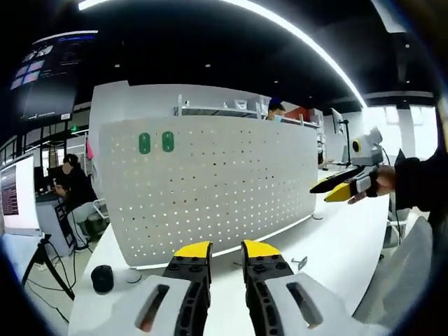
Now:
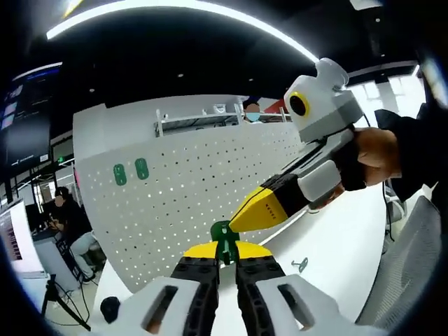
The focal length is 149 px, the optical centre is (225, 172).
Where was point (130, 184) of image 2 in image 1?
[153, 154]
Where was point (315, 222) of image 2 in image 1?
[319, 227]
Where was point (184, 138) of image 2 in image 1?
[212, 122]
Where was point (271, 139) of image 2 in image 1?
[290, 139]
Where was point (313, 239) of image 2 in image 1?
[313, 242]
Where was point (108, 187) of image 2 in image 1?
[129, 153]
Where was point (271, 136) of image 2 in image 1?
[291, 137]
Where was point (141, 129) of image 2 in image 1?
[159, 112]
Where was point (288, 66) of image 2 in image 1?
[312, 74]
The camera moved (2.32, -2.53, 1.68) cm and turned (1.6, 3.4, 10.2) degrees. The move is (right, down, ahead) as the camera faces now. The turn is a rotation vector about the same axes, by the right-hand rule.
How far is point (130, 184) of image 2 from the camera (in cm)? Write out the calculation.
Same point in image 1: (153, 154)
Lens distortion: too large to triangulate
Depth ≈ 26.2 cm
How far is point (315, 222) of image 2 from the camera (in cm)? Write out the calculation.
Same point in image 1: (319, 227)
Lens distortion: too large to triangulate
Depth ≈ 43.6 cm
